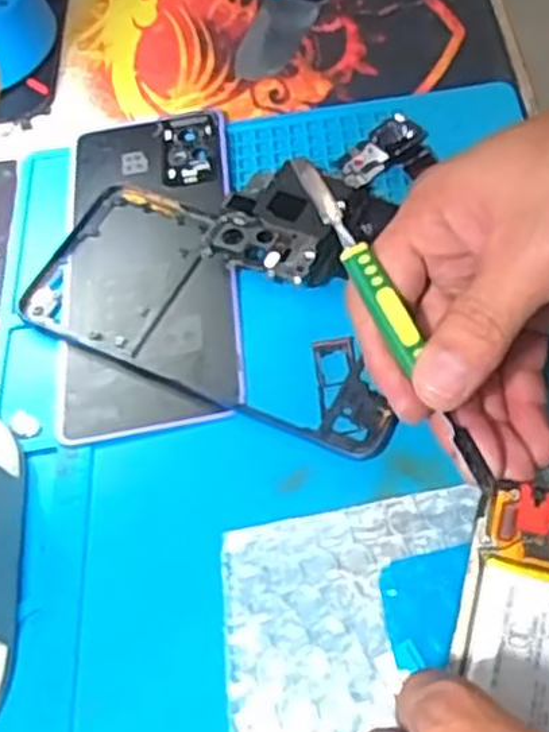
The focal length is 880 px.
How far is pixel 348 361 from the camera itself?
13.21 inches

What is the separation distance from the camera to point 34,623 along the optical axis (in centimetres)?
31.6

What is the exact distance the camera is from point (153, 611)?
31.2 cm

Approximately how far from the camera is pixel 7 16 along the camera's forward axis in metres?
0.419

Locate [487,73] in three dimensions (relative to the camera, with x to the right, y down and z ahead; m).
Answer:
(0.101, -0.139, 0.397)

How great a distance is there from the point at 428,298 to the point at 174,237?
5.16 inches

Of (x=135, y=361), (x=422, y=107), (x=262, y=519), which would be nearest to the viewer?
(x=262, y=519)

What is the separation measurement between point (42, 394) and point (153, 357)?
0.043 metres

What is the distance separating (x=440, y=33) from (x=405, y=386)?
0.742 feet

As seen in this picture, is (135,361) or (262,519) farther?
(135,361)

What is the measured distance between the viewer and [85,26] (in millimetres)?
459

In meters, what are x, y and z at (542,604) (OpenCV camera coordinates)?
(0.079, 0.069, 0.260)

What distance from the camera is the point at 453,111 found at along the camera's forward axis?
0.387 metres

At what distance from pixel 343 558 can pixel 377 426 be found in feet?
0.159

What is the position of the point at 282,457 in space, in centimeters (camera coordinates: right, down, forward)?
(0.4, 3.2, 32.6)

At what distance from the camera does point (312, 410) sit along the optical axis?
1.085ft

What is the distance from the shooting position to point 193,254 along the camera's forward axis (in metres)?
0.371

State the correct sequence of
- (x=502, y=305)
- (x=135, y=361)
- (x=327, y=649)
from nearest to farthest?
(x=502, y=305)
(x=327, y=649)
(x=135, y=361)

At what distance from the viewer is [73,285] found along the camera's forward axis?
37.4 centimetres

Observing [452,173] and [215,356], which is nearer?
[452,173]

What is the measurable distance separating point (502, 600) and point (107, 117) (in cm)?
28.7

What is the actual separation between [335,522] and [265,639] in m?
0.042

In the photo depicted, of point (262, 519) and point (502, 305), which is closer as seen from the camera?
point (502, 305)
